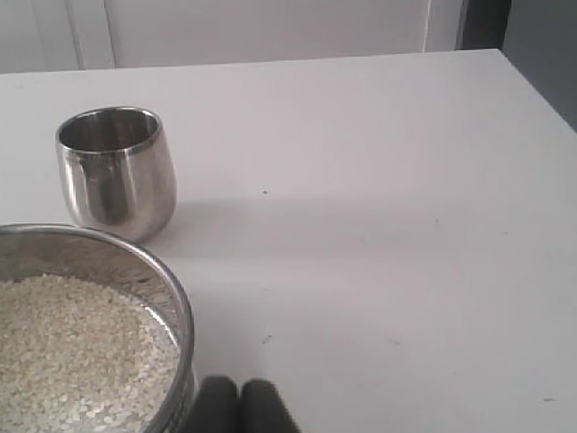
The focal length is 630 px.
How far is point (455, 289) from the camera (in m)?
0.382
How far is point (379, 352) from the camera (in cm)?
34.5
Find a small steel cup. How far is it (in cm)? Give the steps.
Position in the image: (118, 168)
Endpoints: (63, 184), (172, 166)
Span in the image = √((172 - 63)² + (184 - 166)²) = 110 px
Physical span ≈ 7.2 cm
Distance from the camera = focal length × physical span / span in the image = 630 × 7.2 / 110 = 41.2 cm
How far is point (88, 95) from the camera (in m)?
0.660
